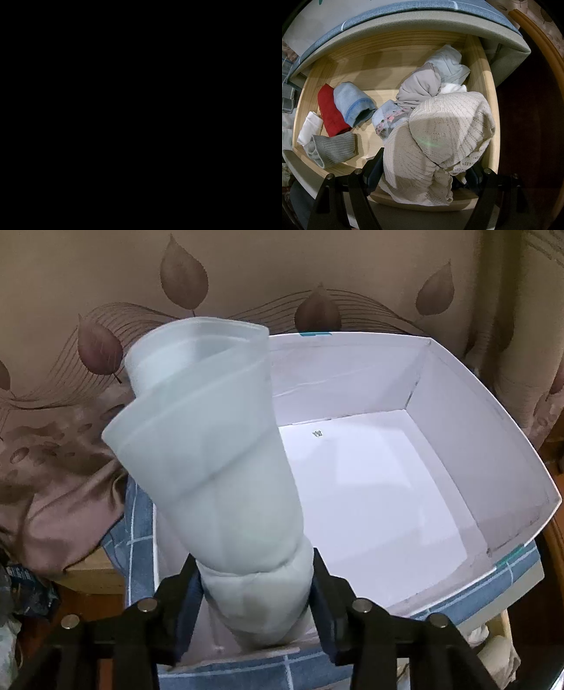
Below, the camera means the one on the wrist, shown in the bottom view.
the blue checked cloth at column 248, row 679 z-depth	14.1 centimeters.
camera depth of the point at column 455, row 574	19.6 centimeters.
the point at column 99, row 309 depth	20.9 centimeters.
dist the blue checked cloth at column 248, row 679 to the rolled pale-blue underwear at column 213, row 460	16.8 centimeters.
